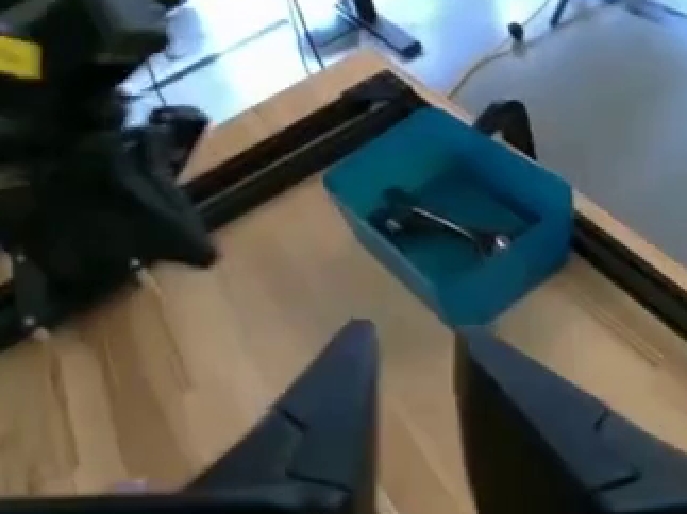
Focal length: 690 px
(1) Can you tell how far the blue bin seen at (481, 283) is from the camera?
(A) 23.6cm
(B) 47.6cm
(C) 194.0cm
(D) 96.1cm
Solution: B
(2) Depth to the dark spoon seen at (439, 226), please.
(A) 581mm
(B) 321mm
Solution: A
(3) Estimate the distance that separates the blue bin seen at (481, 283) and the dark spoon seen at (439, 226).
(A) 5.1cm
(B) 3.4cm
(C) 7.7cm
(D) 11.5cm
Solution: D
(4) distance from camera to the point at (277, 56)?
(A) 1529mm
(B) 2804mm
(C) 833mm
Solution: B
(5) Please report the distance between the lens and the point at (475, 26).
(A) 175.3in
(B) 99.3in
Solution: B
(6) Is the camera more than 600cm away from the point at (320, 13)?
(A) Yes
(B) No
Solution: B
